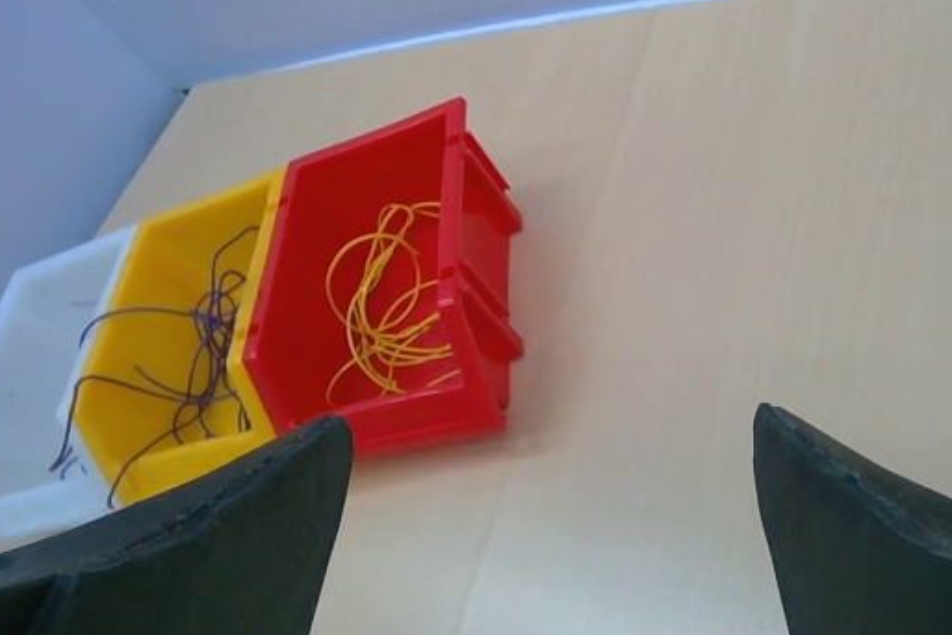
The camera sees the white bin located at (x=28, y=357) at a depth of 493mm.
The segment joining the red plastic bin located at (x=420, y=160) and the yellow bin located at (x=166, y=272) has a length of 191mm.
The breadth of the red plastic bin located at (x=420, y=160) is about 131mm.
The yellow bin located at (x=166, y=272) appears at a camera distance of 471mm.
